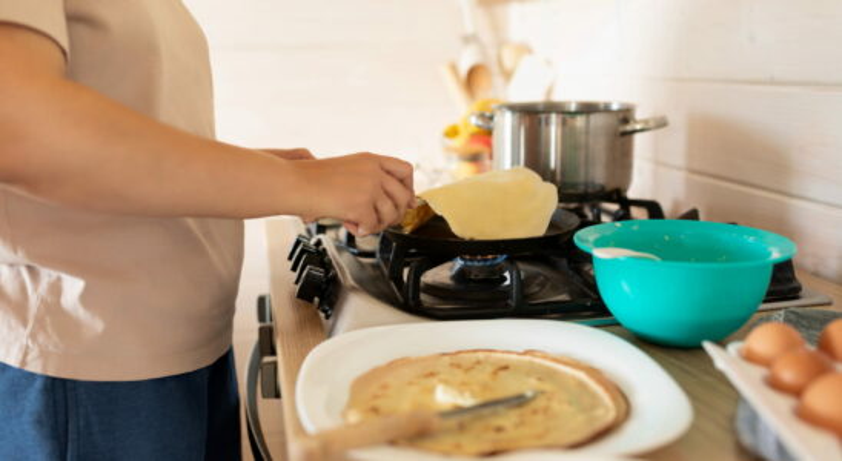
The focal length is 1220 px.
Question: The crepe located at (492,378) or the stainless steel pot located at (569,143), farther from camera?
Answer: the stainless steel pot

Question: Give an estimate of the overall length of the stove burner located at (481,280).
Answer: 0.14 metres

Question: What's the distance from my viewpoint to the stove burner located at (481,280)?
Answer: 1.39 metres

